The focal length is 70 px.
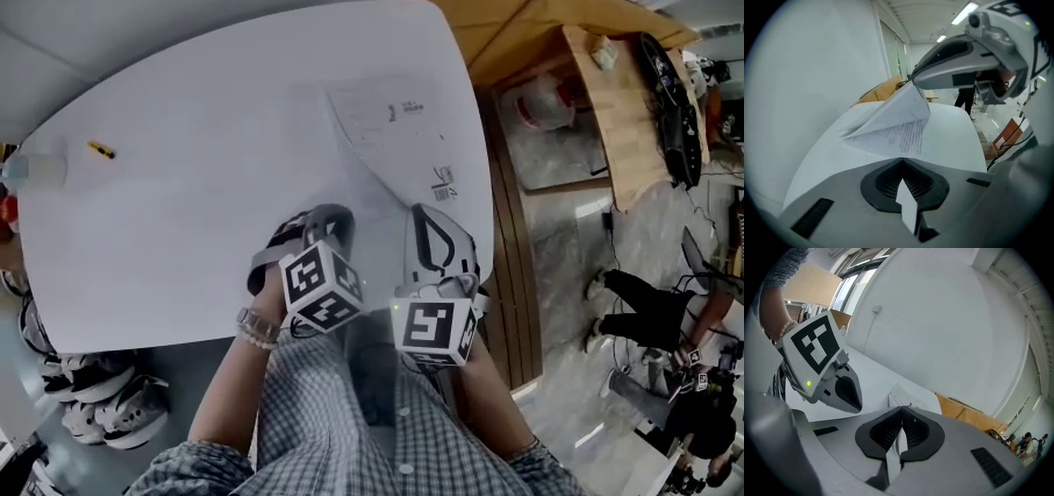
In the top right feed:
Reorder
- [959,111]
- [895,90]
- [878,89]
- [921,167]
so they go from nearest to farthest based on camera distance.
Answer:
[921,167], [959,111], [878,89], [895,90]

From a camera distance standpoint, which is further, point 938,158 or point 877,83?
point 877,83

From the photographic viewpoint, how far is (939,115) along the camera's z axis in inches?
9.16

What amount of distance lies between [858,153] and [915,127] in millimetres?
179

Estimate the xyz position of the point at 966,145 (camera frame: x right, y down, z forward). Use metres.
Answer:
(0.169, 0.056, 0.143)

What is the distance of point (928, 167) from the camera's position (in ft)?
0.25

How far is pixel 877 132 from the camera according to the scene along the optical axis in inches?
8.72

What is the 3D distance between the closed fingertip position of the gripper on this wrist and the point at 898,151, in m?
0.06

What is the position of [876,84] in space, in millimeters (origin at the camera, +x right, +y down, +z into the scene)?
(-337, -548, 942)

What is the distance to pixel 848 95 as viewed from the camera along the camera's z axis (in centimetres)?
54.0

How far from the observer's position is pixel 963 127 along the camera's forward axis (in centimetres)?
18.2

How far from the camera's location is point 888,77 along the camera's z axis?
127.9cm

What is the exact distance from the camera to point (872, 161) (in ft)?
0.52

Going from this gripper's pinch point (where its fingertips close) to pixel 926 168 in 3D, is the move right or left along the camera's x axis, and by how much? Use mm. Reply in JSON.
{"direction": "right", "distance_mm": 22}

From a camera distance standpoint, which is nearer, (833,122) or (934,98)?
(833,122)

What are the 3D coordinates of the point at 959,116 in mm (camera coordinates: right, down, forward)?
(210, -23, 219)

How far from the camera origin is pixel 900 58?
8.554 feet

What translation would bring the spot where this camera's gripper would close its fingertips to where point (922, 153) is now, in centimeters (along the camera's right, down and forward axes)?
(4.3, 1.4, 4.5)

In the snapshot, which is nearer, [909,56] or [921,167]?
[921,167]

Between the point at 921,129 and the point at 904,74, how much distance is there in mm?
4223

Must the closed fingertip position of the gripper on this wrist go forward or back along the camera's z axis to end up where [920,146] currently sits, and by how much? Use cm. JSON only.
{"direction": "forward", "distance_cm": 5.7}

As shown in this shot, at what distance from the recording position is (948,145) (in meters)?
0.15

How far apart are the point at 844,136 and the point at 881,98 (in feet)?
2.73

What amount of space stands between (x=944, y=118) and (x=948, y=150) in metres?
0.12

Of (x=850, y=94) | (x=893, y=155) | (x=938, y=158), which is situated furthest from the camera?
(x=850, y=94)

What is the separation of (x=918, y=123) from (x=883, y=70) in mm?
1291

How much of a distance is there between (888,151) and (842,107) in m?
0.58
